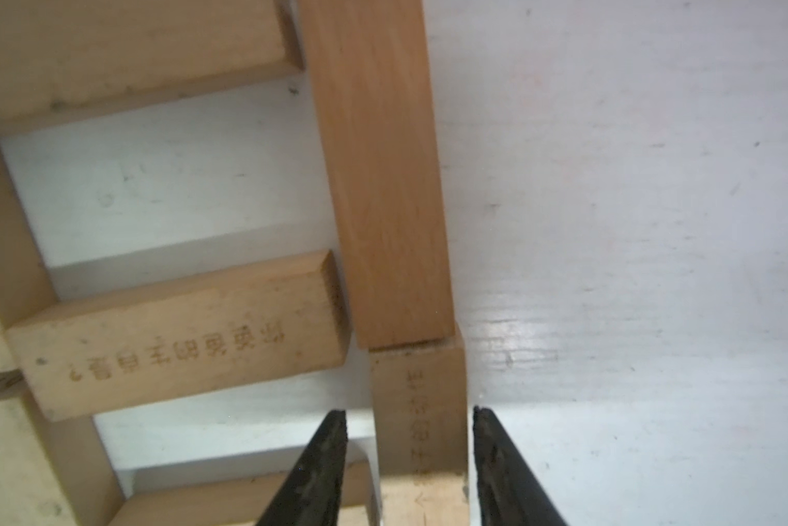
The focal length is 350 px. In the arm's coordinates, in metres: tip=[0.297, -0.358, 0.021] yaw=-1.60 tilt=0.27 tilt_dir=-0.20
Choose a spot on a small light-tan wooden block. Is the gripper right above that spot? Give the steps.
Small light-tan wooden block: pixel (33, 474)
Spot straight below the gripper: (415, 428)
Offset right in the picture ≈ -0.099 m
Offset up in the picture ≈ -0.006 m
Picture right, in the arm's axes = (cos(yaw), sin(yaw)) = (cos(-1.60), sin(-1.60)) = (-0.029, -1.000)
Picture up, in the arm's axes = (-sin(yaw), cos(yaw)) = (1.000, -0.029)
Move = offset right · picture right + offset up · picture up = -0.099 · (-0.029, -1.000) + (-0.006) · (1.000, -0.029) = (-0.003, 0.099) m
New position = tip + move = (0.297, -0.358) + (-0.003, 0.099) = (0.294, -0.259) m
Distance to move = √((-0.003)² + 0.099²) = 0.099 m
Lined up (within 0.02 m)? 0.099 ≥ 0.02, so no
